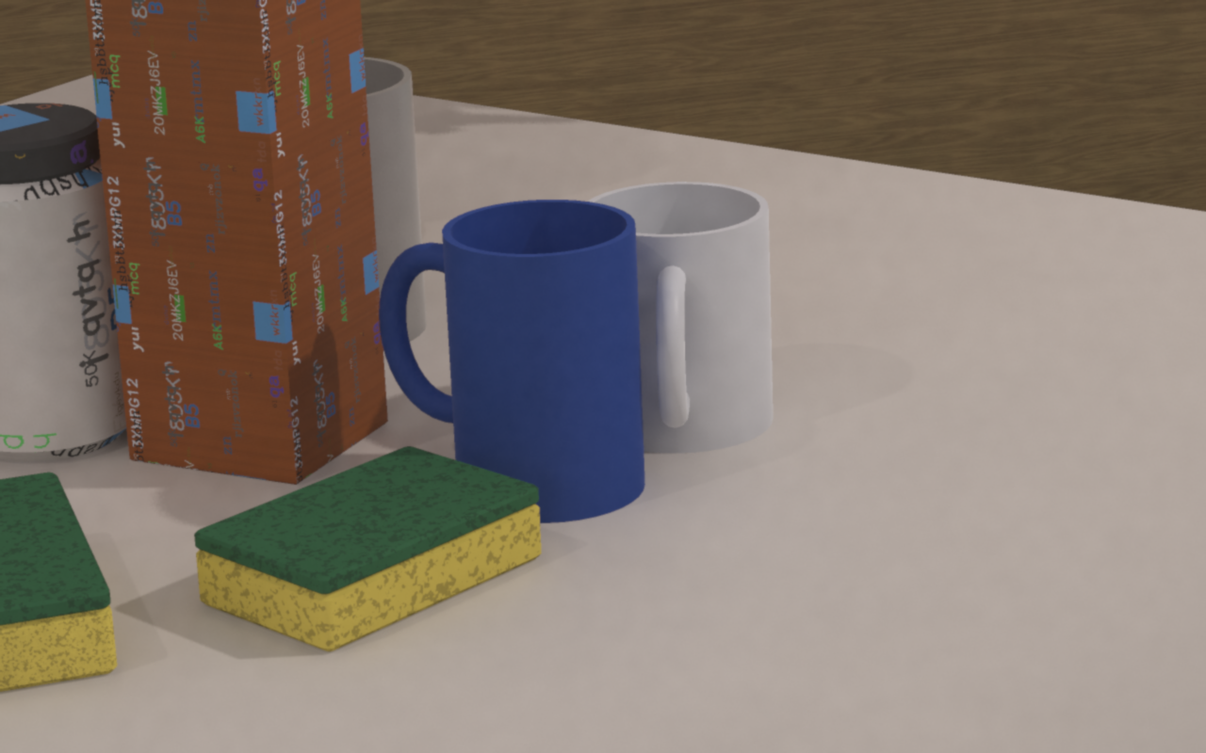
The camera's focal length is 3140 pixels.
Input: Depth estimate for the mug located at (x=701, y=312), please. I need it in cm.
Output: 113.5
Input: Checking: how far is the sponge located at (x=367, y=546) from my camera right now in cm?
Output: 101.3
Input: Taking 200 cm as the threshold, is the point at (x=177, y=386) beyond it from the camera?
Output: no
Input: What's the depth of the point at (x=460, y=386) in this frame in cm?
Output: 109.5
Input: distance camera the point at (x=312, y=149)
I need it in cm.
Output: 111.9
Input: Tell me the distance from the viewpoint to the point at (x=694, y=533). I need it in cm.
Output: 108.1
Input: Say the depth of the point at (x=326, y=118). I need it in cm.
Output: 112.6
